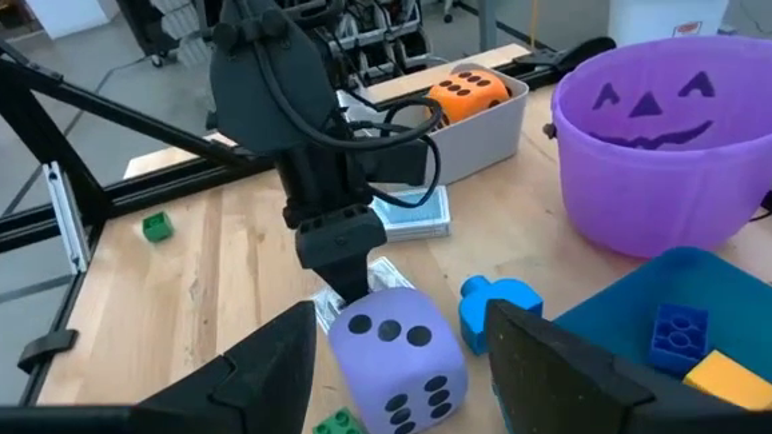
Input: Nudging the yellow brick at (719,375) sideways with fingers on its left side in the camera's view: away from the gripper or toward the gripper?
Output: away from the gripper
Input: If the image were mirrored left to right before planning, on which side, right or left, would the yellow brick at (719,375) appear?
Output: left
